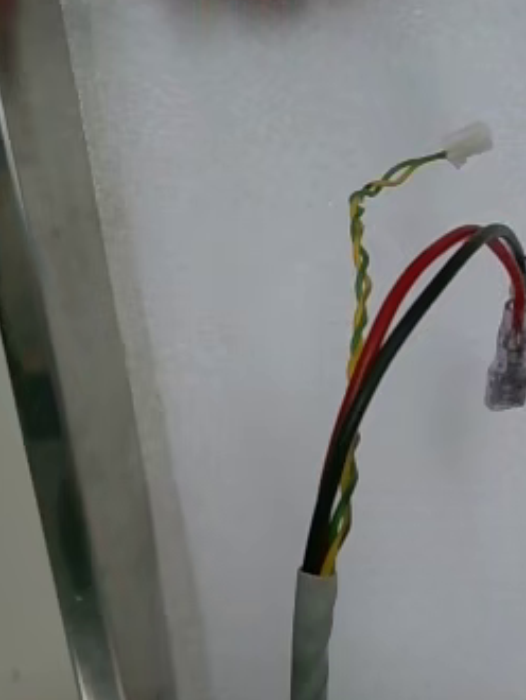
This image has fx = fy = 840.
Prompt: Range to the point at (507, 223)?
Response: The depth is 19.6 cm.

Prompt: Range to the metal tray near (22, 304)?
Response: The depth is 19.3 cm.

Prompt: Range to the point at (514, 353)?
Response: The depth is 20.0 cm.

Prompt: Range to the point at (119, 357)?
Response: The depth is 21.8 cm.

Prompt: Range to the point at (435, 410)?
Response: The depth is 20.6 cm.

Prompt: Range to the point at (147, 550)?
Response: The depth is 22.0 cm.

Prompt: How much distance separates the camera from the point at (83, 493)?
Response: 19.9 cm, roughly.

